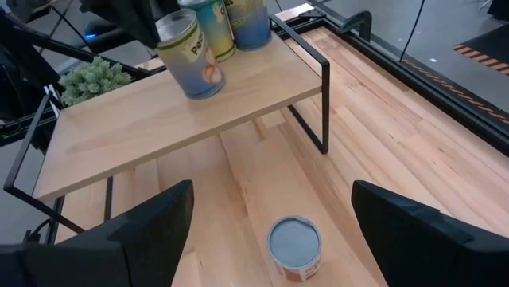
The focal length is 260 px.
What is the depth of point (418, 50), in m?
1.977
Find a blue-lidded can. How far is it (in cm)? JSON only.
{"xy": [184, 51], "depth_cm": 32.1}
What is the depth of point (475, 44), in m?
1.876
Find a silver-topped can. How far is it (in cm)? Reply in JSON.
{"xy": [216, 22], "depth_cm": 38.8}
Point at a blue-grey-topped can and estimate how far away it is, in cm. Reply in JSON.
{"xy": [294, 239], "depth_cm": 31.2}
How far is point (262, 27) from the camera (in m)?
0.413
